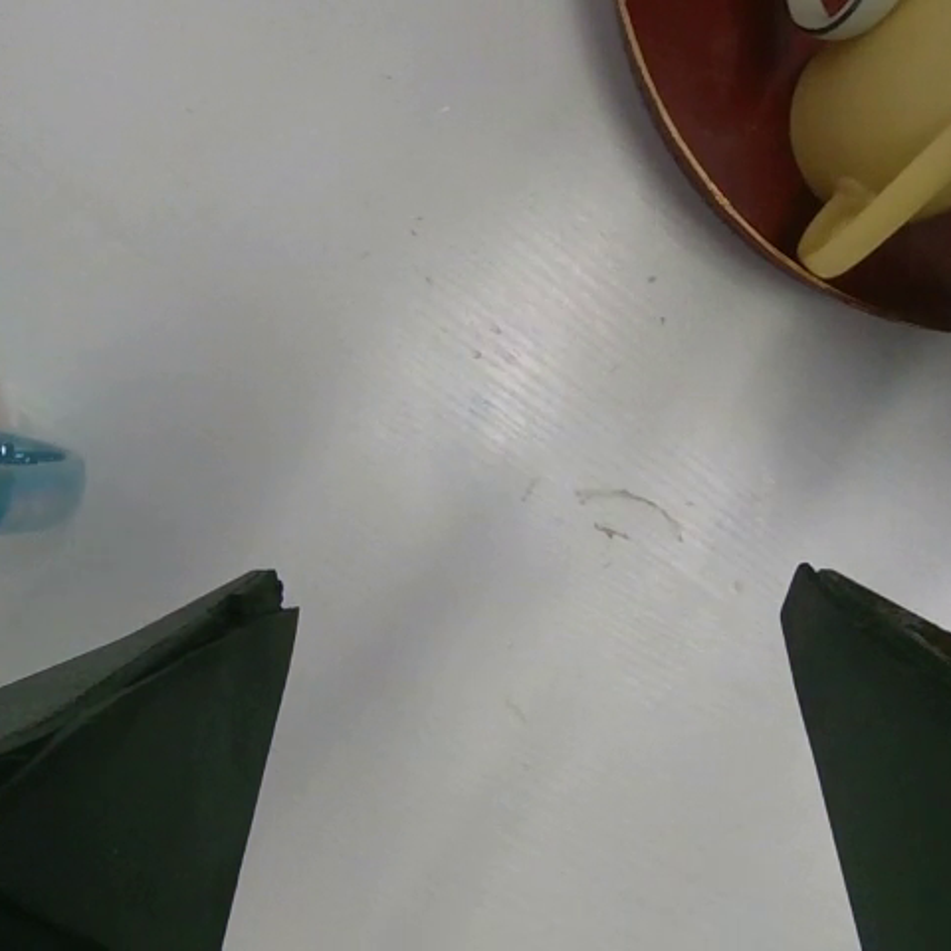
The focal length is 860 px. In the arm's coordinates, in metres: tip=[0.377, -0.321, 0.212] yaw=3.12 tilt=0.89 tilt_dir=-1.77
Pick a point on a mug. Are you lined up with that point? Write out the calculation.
Mug: at (938, 104)
Spot straight below the gripper: (450, 527)
Gap right in the image ≈ 0.146 m
Gap up in the image ≈ 0.139 m
Image right, in the arm's axes = (cos(yaw), sin(yaw)) = (cos(3.12), sin(3.12)) = (-1.000, 0.022)
Image up, in the arm's axes = (-sin(yaw), cos(yaw)) = (-0.022, -1.000)
Move = gap right × image right + gap up × image up = 0.146 × (-1.000, 0.022) + 0.139 × (-0.022, -1.000) = (-0.149, -0.136) m
Target = tip + move = (0.377, -0.321) + (-0.149, -0.136) = (0.228, -0.457) m
Length of the move = √((-0.149)² + (-0.136)²) = 0.202 m
Lined up (within 0.02 m)? 0.202 ≥ 0.02, so no
